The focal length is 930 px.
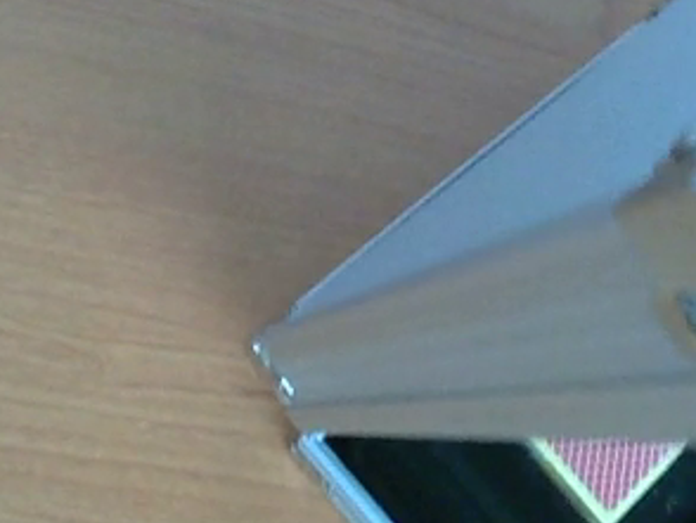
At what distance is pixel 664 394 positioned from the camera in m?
0.116

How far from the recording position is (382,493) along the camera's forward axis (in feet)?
0.967

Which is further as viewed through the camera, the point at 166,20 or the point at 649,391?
the point at 166,20

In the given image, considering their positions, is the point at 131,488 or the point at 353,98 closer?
the point at 131,488

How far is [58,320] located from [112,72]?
0.096 meters

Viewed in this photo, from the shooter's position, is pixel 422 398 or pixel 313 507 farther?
pixel 313 507

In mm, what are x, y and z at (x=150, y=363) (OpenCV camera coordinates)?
(-66, 34, 306)

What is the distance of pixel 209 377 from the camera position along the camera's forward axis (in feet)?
1.014

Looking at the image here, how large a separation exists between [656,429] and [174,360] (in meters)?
0.211

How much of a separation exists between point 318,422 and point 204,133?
120mm

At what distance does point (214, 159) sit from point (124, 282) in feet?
0.185

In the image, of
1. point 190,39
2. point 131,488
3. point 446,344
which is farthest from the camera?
point 190,39

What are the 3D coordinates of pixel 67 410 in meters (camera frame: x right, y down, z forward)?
(-0.091, 0.048, 0.296)

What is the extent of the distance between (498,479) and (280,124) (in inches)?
5.80

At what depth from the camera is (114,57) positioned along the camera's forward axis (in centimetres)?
33.8

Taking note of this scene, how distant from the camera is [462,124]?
360mm

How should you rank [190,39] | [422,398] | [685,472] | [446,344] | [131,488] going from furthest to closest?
1. [190,39]
2. [685,472]
3. [131,488]
4. [422,398]
5. [446,344]

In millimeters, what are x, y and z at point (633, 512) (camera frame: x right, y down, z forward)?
(92, 81, 308)

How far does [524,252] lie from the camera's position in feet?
0.418

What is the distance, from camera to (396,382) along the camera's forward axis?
0.202 meters

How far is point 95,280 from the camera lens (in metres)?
0.311

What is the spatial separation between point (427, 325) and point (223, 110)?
192 mm

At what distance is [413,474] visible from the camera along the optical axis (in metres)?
0.298
